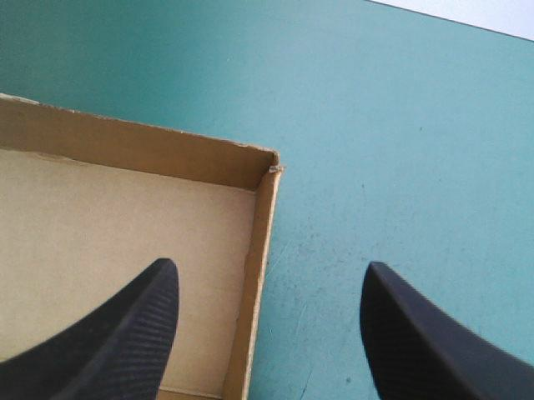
- side offset from the jaws to the box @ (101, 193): 149 mm to the left
- the box approach-axis distance ahead of gripper: 238 mm
